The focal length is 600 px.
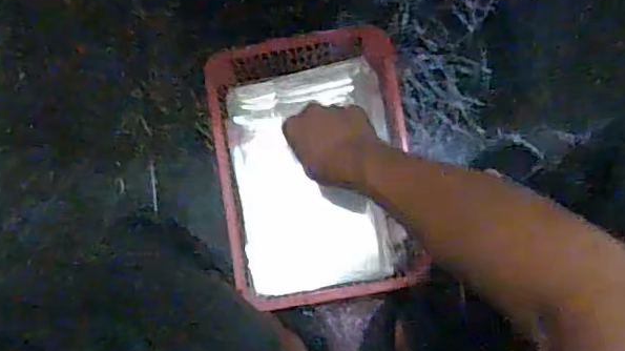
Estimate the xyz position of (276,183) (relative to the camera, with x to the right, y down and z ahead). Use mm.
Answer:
(-38, 8, 642)

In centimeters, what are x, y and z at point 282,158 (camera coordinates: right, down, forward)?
(-3.3, -1.9, 64.5)

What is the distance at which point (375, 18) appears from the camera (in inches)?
27.40

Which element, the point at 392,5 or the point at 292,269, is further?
the point at 392,5

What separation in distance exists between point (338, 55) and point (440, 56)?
0.398 ft

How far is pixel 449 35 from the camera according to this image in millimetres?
700

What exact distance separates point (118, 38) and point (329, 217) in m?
0.331

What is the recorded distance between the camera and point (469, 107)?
27.11 inches

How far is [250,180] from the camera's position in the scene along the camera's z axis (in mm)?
642

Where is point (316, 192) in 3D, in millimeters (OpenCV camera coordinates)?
(4, 18, 637)

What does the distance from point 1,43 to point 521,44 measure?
63.0cm

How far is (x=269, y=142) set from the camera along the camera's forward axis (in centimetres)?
64.6

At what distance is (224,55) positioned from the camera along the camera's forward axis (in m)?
0.654

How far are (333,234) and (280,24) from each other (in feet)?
0.790

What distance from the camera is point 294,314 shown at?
648mm

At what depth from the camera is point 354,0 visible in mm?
690

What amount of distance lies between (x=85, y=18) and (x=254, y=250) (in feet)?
1.139

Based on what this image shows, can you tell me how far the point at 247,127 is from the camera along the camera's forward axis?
648 mm

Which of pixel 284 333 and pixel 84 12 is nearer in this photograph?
pixel 284 333

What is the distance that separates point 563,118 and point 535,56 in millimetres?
81
